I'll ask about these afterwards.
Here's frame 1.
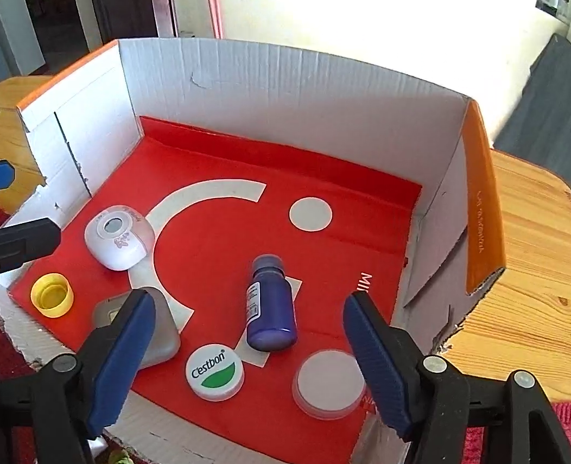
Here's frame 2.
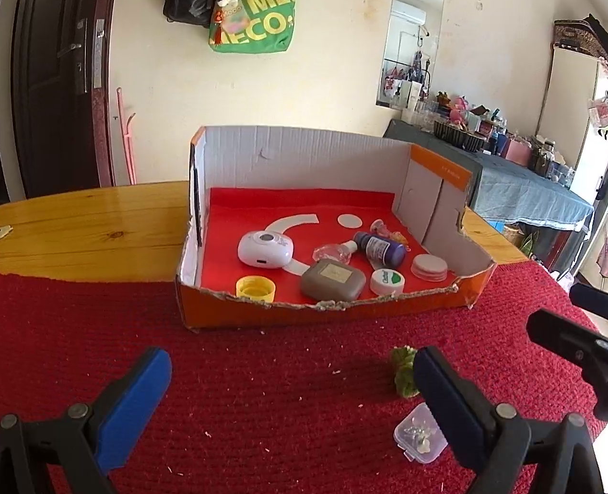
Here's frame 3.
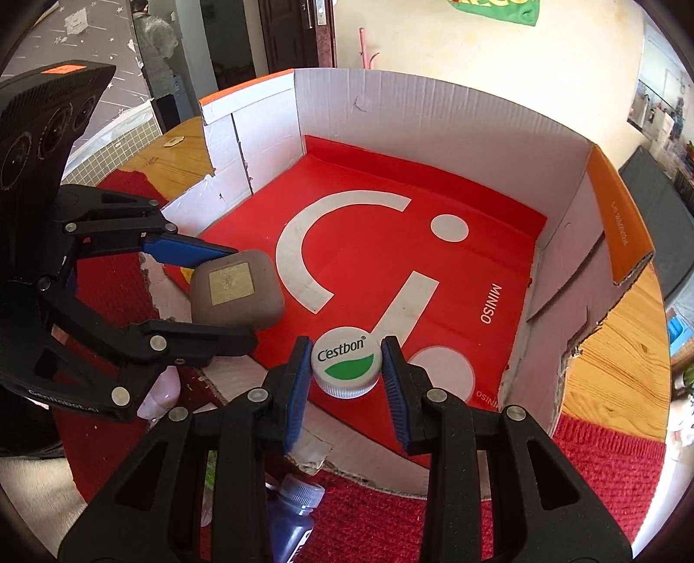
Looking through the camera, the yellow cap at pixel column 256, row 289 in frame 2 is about 227 millimetres away.
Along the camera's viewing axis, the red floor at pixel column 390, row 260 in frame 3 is 178 millimetres out.
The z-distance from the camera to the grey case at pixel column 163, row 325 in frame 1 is 164 millimetres.
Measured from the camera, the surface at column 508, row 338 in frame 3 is 137 millimetres away.
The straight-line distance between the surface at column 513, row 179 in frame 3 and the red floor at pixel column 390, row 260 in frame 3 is 111 millimetres.
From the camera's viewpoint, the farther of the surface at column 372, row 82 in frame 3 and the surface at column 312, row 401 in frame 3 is the surface at column 372, row 82 in frame 3.
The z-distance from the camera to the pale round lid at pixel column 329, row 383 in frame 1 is 153 millimetres.
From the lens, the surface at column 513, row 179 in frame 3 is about 158 millimetres away.
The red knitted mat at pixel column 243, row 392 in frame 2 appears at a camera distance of 164 millimetres.
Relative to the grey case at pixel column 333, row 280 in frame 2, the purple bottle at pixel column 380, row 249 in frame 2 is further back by 52 millimetres.
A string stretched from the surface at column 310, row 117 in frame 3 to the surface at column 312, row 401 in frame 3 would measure 237 millimetres.
